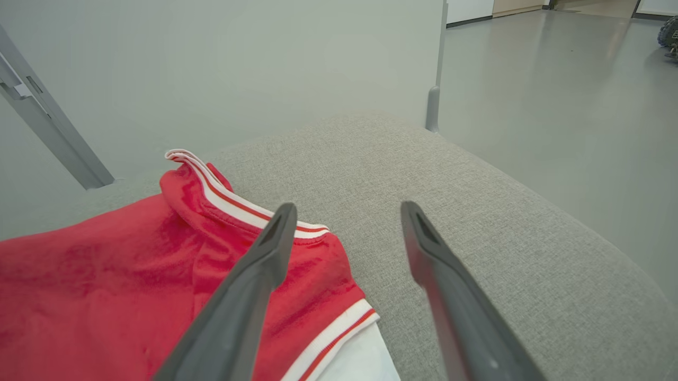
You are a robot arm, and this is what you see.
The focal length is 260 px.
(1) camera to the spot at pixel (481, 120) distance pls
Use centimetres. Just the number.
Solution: 176.7
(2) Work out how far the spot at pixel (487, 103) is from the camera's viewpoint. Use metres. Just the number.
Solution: 1.954
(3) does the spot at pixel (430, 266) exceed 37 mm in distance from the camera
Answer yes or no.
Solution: yes
